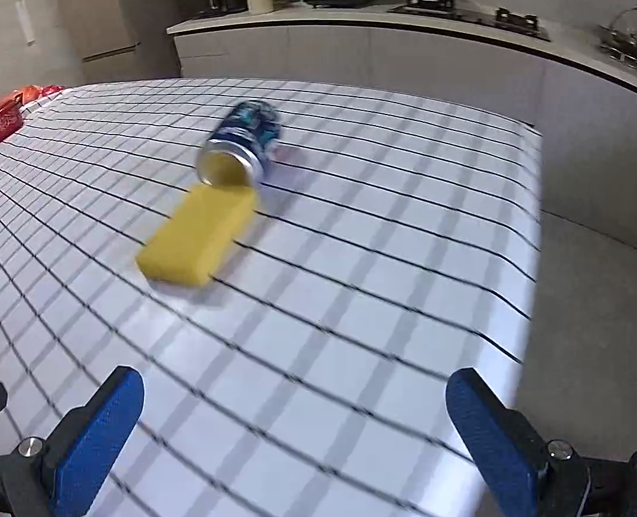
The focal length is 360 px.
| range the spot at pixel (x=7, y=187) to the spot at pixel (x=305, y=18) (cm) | 151.0 |
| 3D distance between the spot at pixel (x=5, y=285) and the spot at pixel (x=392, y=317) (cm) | 38.4 |
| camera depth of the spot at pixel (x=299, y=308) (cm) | 23.9 |
